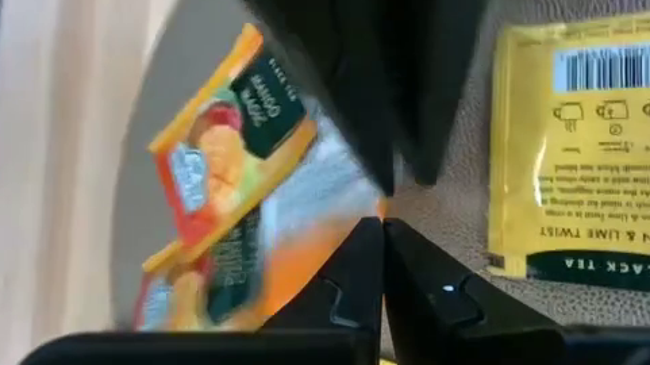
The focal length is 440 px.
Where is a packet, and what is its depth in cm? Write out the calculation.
Pixel: (634, 153)
Endpoints: (633, 15), (633, 288)
Span in the image = 288 - 15 = 273 px
Actual span: about 7.3 cm
Distance = focal length * actual span / span in the image = 440 * 7.3 / 273 = 11.8 cm
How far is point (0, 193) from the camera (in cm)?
25.6
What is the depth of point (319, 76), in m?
0.076
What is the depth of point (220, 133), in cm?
17.3
